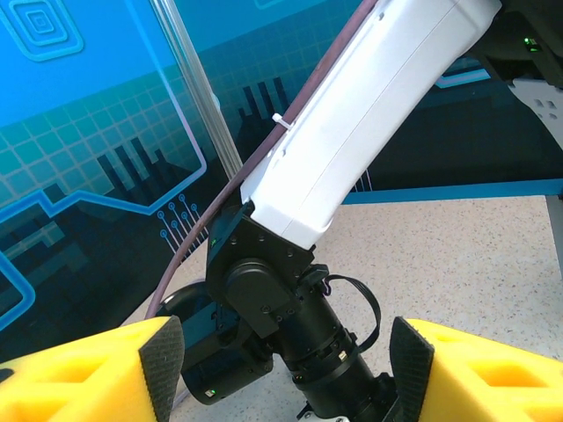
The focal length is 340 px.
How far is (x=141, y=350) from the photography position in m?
0.071

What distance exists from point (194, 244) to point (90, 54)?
459mm

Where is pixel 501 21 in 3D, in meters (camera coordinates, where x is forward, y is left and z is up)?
(0.205, -0.134, 0.115)

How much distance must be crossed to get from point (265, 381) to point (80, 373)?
42.9 cm

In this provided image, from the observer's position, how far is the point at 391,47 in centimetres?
18.7

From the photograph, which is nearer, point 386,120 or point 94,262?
point 386,120

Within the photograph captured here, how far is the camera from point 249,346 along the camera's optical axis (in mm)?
260

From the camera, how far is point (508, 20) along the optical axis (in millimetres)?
201

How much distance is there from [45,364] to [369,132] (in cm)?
18.7

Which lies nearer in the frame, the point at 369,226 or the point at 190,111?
the point at 369,226

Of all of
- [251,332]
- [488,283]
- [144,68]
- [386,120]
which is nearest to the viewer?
[386,120]

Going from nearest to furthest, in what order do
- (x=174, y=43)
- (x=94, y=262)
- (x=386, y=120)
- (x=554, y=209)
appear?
(x=386, y=120), (x=554, y=209), (x=94, y=262), (x=174, y=43)

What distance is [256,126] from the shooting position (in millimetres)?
861

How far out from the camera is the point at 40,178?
0.573 meters

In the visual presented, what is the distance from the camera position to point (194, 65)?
2.691 ft

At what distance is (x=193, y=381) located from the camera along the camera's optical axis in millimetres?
264

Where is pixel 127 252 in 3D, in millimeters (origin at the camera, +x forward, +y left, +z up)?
(698, 316, -87)

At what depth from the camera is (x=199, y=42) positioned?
0.804m

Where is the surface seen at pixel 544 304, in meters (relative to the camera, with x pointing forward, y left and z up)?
(0.411, -0.319, -0.114)

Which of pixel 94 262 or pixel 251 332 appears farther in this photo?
pixel 94 262

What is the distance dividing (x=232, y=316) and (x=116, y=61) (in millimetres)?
659

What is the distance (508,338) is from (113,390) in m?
0.455

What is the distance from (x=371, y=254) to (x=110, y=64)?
0.629m
